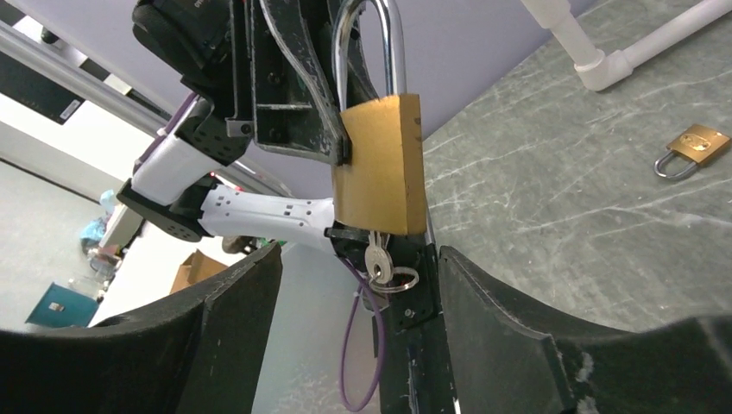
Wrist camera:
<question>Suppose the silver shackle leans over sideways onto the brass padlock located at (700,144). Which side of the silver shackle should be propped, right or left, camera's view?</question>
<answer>right</answer>
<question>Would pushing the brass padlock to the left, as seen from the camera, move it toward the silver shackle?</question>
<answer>yes</answer>
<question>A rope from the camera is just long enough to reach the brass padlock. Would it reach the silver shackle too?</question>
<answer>yes</answer>
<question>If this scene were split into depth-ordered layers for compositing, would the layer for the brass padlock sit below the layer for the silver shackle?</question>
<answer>yes</answer>
